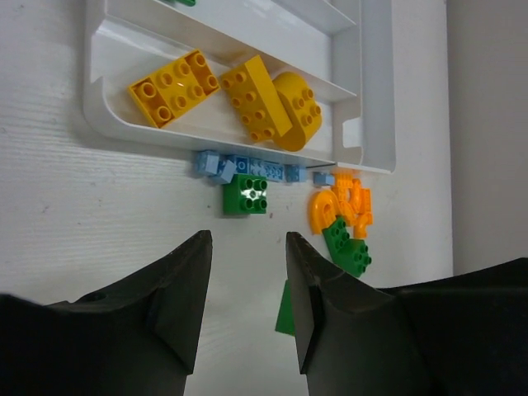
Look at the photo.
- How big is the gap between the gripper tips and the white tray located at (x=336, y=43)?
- 0.305 m from the fingertips.
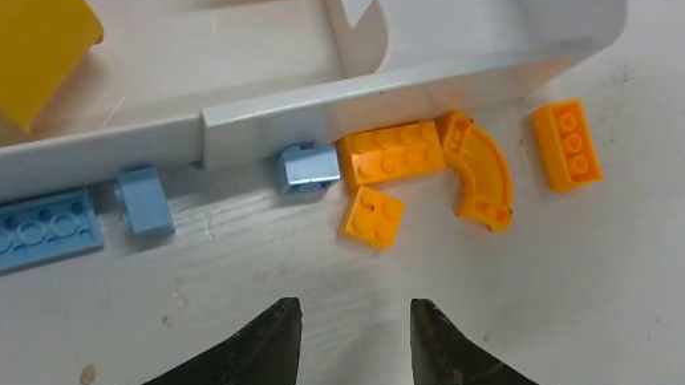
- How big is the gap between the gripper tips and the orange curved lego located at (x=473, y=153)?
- 0.071 m from the fingertips.
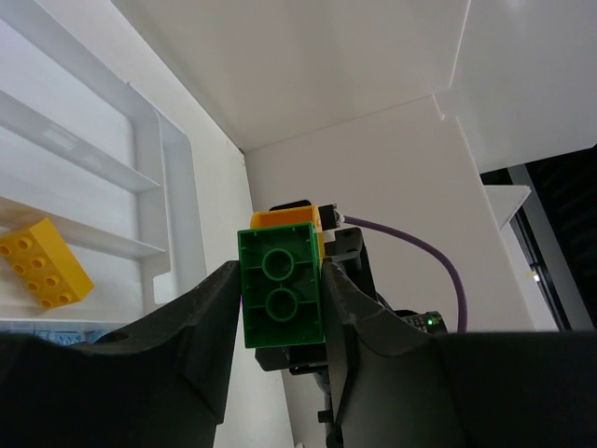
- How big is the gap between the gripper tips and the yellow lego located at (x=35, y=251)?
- 0.202 m from the fingertips.
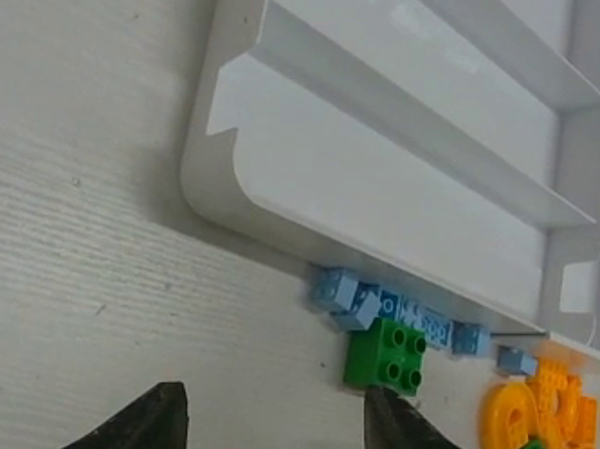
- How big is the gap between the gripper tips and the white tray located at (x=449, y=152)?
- 0.243 m from the fingertips.
